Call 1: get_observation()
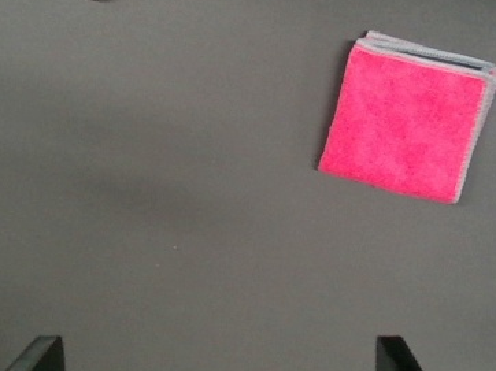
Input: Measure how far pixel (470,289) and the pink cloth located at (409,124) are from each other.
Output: 168 mm
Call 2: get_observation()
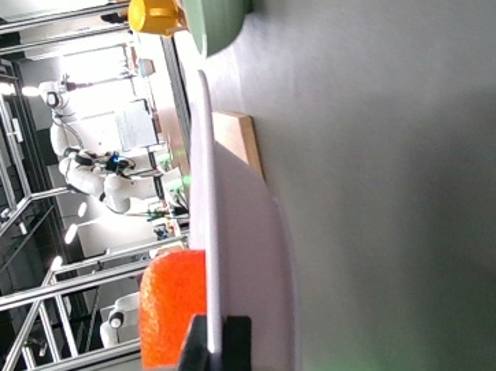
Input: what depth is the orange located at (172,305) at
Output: 207 mm
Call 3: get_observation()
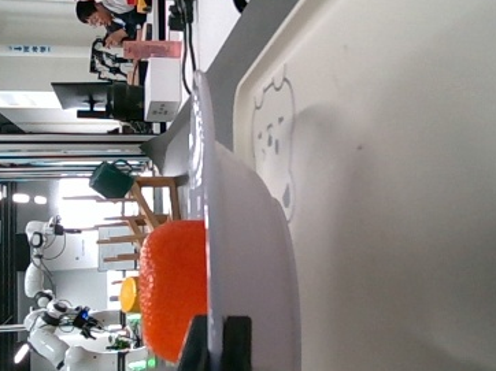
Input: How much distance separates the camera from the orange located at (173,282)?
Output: 211 mm
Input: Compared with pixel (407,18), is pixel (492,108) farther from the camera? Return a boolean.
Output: false
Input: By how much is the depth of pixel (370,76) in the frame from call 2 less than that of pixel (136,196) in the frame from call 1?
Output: 188 mm
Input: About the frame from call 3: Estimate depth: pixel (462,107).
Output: 160 mm
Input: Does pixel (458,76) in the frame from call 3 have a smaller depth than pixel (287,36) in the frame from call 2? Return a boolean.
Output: true
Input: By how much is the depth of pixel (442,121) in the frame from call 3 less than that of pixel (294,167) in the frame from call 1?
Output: 302 mm
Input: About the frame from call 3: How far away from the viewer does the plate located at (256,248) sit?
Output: 173 mm
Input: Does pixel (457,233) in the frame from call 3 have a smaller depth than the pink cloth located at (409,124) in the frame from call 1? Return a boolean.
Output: true
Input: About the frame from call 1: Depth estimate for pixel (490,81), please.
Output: 422 mm
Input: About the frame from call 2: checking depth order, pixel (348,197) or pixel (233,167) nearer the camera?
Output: pixel (233,167)
